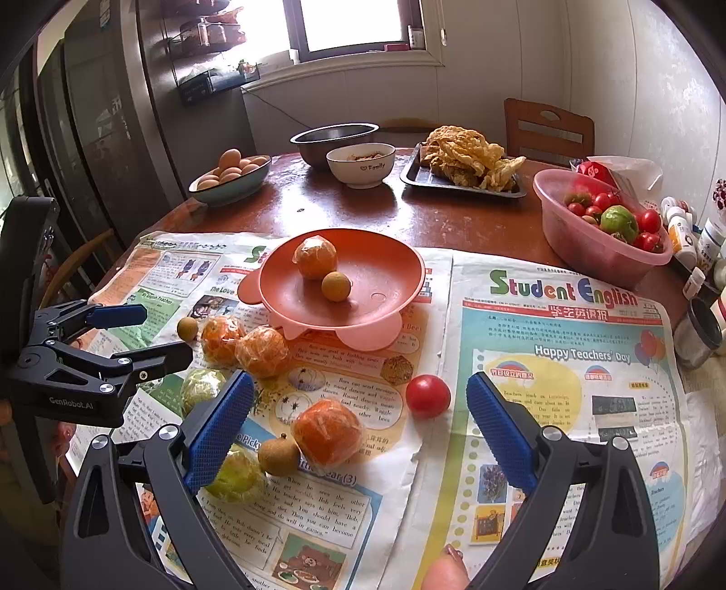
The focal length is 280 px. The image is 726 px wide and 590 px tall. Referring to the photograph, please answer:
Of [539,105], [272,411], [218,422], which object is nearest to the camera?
[218,422]

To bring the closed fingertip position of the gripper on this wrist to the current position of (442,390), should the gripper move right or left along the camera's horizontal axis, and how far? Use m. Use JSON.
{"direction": "right", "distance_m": 0.049}

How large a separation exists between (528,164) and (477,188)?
27.2 centimetres

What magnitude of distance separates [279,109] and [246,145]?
232mm

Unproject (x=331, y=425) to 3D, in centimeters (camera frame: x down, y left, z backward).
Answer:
(6.8, 1.6, -13.8)

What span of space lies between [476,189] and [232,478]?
425 mm

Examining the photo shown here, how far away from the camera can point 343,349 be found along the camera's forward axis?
21.4cm

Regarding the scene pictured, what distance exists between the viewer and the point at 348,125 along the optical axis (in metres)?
0.557

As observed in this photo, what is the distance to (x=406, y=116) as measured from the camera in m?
1.008

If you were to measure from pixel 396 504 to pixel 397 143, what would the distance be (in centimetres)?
127.6

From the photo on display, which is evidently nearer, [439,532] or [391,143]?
[439,532]

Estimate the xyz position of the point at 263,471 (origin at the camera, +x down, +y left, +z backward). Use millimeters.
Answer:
(104, 58, -138)

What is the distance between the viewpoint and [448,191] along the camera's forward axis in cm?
39.3

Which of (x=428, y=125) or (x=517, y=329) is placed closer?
(x=517, y=329)

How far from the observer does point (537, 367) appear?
18.0 cm

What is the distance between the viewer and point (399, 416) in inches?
6.77

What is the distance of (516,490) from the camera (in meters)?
0.122

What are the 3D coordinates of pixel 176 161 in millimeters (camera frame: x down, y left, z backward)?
(-462, 614, -697)

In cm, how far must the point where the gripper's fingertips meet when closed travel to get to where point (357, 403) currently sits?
6.3

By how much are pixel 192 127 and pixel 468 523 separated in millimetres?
1165

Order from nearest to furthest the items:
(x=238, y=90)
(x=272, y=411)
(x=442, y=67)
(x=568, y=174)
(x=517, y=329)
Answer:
(x=272, y=411) < (x=517, y=329) < (x=568, y=174) < (x=442, y=67) < (x=238, y=90)

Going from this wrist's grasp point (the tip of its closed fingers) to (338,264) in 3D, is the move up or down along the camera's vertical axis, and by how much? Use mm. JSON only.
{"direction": "up", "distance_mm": 73}

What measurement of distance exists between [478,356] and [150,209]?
1.060 metres

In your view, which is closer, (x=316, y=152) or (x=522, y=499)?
(x=522, y=499)

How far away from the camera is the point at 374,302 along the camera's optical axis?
24.5 centimetres

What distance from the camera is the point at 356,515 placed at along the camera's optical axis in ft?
0.417

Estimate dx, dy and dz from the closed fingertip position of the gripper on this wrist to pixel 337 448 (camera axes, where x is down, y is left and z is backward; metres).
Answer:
(0.044, 0.013, -0.007)
